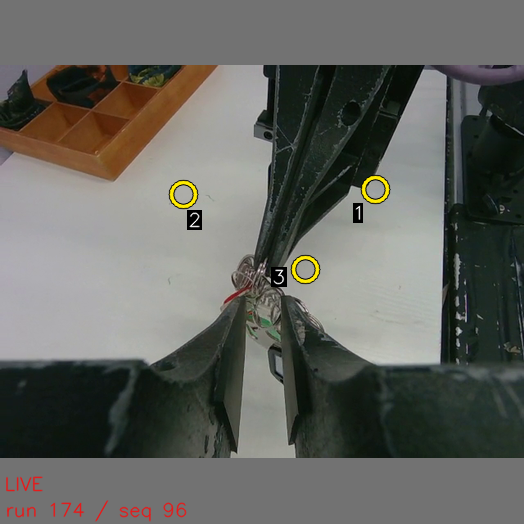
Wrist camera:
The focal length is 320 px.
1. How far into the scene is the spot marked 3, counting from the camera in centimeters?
Looks like 37.5 cm.
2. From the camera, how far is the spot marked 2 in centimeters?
It's 45.8 cm away.
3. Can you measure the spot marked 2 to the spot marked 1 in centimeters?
roughly 26.7 cm
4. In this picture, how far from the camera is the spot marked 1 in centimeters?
About 43.0 cm from the camera.
